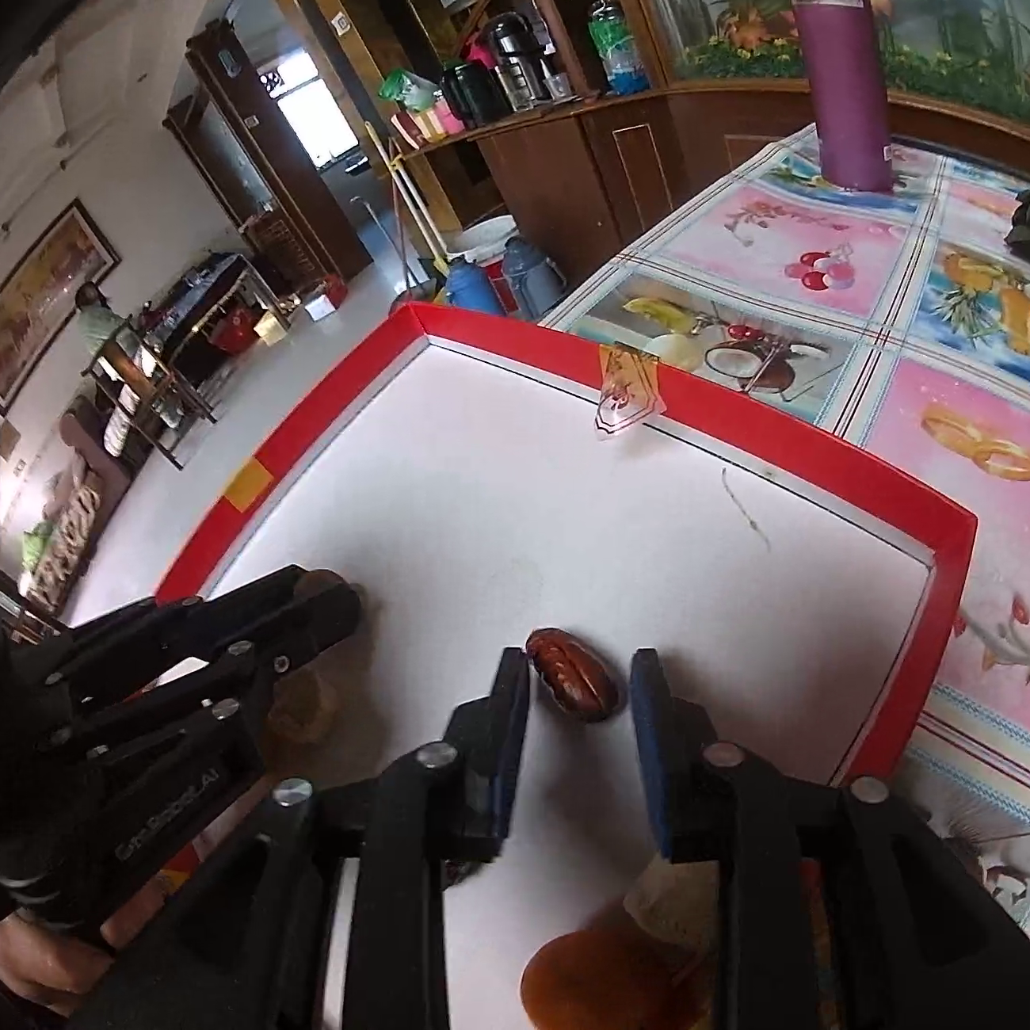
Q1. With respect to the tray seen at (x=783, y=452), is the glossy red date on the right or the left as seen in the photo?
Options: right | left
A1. left

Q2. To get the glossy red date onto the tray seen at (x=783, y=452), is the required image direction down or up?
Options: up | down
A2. up

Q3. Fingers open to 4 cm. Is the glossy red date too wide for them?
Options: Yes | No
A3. No

